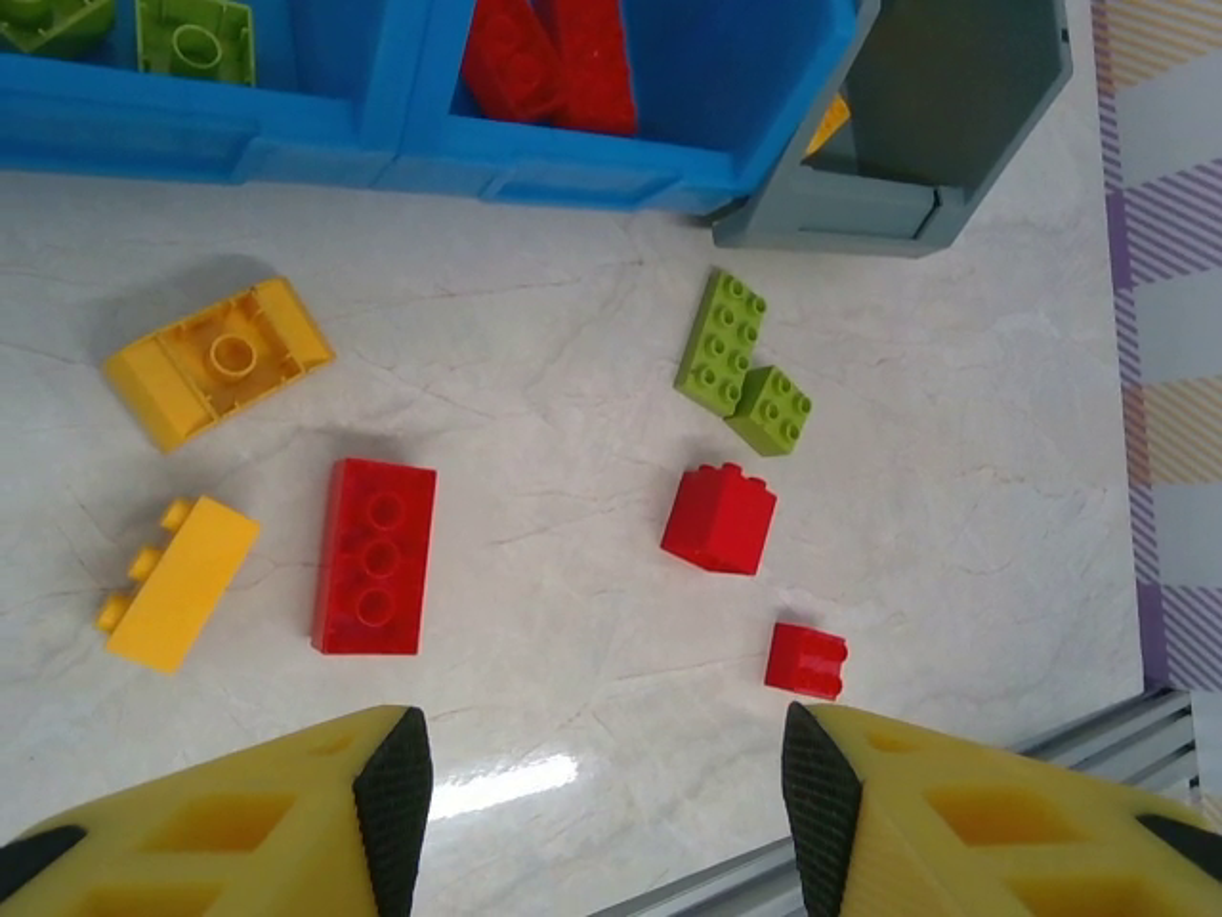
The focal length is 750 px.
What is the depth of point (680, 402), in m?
0.352
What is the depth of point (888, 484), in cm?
43.2
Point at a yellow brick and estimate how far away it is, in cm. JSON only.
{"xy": [155, 621], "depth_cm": 20.6}
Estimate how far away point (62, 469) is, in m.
0.222
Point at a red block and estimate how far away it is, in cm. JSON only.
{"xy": [379, 507], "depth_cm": 25.4}
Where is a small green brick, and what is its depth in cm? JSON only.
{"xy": [774, 409], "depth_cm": 35.7}
